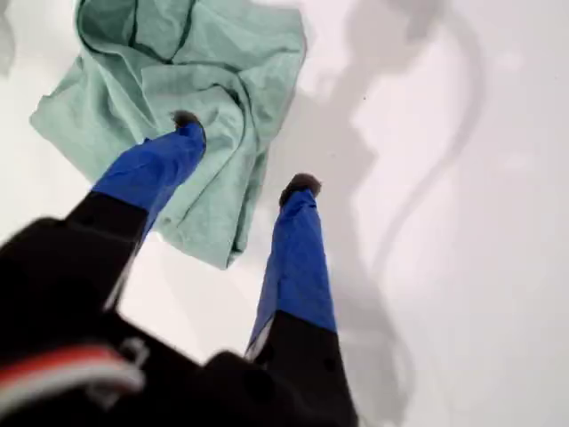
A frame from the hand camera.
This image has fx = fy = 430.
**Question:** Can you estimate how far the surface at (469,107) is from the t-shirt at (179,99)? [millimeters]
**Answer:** 175mm

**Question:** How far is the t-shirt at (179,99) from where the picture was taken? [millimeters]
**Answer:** 277mm

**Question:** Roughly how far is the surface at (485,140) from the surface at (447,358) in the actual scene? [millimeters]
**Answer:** 138mm

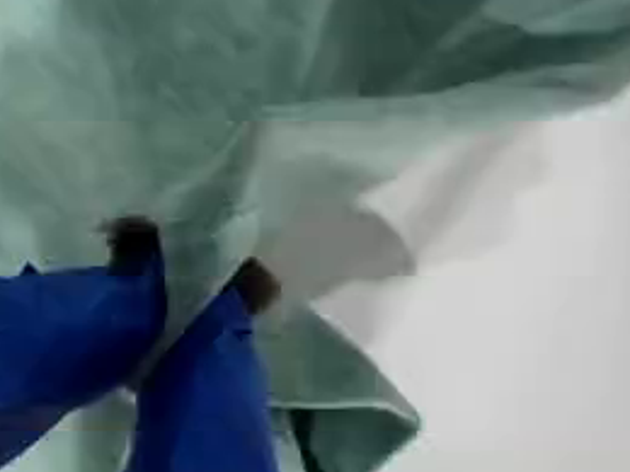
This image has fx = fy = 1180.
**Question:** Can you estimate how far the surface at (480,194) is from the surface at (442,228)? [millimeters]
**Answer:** 10mm

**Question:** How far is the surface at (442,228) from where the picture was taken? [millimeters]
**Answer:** 244mm

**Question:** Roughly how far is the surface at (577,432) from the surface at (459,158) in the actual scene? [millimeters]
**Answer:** 61mm

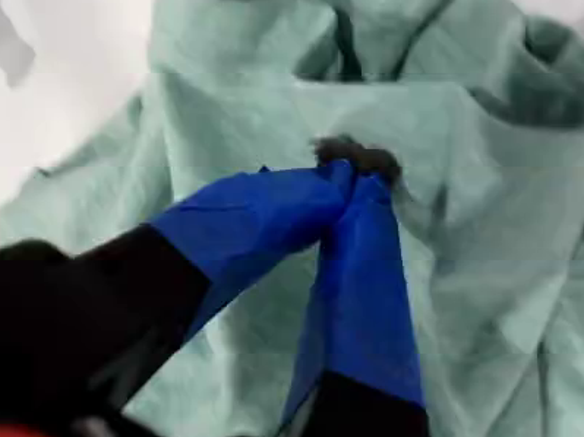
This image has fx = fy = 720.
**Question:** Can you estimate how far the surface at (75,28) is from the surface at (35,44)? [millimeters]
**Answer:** 25mm

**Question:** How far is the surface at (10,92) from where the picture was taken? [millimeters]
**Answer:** 335mm

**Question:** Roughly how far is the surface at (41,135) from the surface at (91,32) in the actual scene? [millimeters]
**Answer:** 49mm

